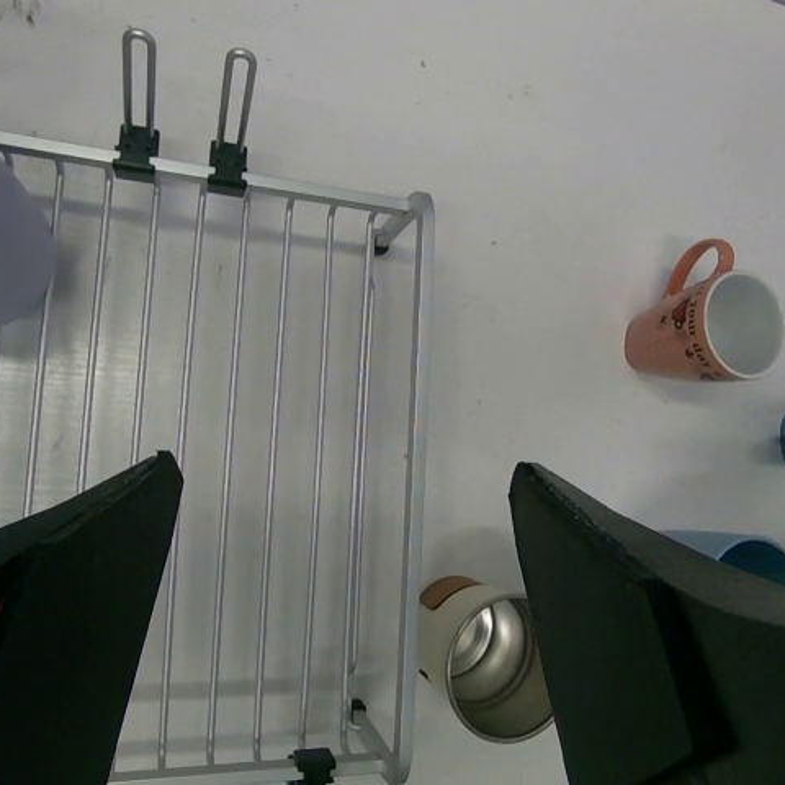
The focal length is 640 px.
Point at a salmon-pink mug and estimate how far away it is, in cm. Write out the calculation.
Pixel: (725, 342)
Edges: (675, 377), (753, 276)
Size in pixels = sqrt((753 - 675)^2 + (377 - 276)^2) = 128 px
Physical size ≈ 7.8 cm
Distance from the camera = focal length * physical size / size in pixels = 640 * 7.8 / 128 = 39.0 cm
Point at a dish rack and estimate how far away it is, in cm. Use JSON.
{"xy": [231, 322], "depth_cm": 38.8}
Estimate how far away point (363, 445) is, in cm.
40.4
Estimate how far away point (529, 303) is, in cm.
45.1
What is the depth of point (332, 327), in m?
0.407
